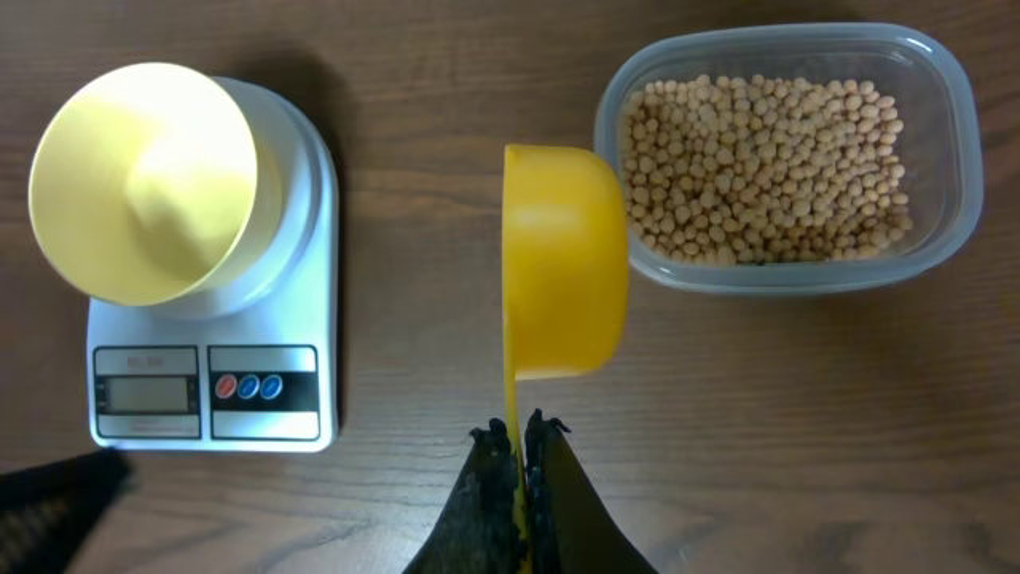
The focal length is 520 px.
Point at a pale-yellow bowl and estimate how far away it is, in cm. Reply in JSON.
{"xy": [153, 188], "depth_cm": 28.8}
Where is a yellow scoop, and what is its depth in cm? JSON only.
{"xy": [564, 222], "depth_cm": 10.3}
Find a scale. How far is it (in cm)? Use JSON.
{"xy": [211, 364], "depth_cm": 30.0}
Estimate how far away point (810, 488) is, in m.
0.281
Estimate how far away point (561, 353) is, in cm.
10.7
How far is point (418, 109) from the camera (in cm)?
32.6
